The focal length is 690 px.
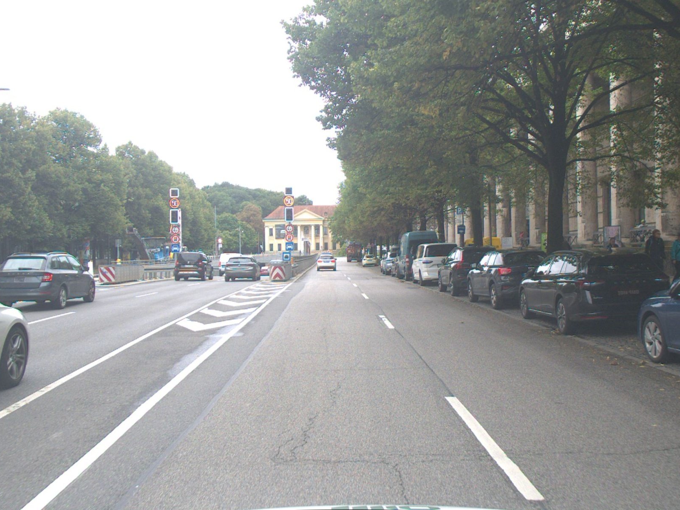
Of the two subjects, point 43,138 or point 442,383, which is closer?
point 442,383

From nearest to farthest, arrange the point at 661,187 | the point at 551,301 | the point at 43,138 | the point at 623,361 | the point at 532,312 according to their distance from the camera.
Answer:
the point at 623,361 < the point at 551,301 < the point at 532,312 < the point at 661,187 < the point at 43,138

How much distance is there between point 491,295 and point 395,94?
7.24 meters

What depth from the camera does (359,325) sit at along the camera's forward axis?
14.7 m

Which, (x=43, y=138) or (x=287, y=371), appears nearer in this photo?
(x=287, y=371)

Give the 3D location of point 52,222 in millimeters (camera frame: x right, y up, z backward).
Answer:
(-30574, 3273, -73365)

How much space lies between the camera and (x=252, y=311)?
18.4 m

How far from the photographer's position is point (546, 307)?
13959mm

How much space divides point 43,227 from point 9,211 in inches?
184

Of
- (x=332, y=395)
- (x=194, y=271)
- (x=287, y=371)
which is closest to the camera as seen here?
(x=332, y=395)

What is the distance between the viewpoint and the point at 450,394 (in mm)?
7483

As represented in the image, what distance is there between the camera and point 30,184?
213 feet

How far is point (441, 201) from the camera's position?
43.7 m

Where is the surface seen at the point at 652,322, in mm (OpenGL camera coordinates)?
(4297, -886, -9373)

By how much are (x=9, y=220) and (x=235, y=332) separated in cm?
5607

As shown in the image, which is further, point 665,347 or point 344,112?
point 344,112

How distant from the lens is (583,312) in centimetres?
1191

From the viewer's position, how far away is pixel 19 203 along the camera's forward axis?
211ft

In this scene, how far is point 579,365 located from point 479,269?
10.8 m

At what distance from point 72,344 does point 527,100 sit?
16754 mm

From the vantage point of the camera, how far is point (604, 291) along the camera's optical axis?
38.6 ft

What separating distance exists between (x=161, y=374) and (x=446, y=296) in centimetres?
1773

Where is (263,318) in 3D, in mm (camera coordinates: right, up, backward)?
(-1839, -1457, -16479)
